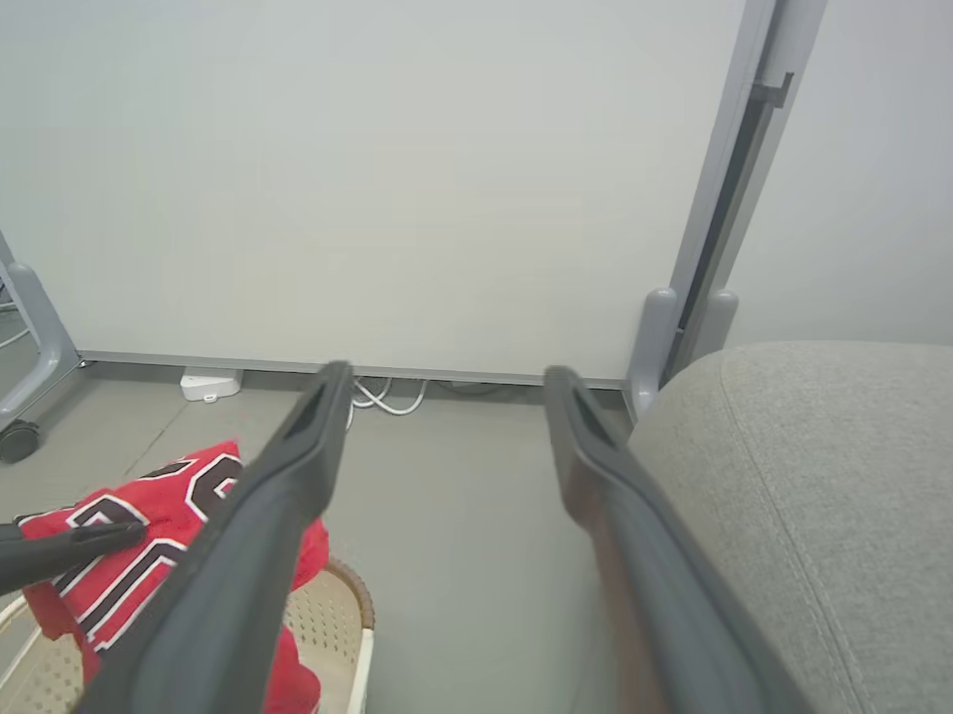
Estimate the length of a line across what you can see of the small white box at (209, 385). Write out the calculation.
Actual size ≈ 9.9 cm
Edges: (180, 384), (240, 387)
Size in the image = √((240 - 180)² + (387 - 384)²) = 60 px
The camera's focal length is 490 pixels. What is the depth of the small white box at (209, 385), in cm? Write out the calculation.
Depth = focal length × actual size / size in the image = 490 × 9.9 / 60 = 80.8 cm
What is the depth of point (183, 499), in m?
0.23
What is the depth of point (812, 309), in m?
0.65
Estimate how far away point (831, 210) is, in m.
0.56
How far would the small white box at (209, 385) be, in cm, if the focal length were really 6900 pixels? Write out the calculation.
Depth = focal length × actual size / size in the image = 6900 × 9.9 / 60 = 1138.5 cm
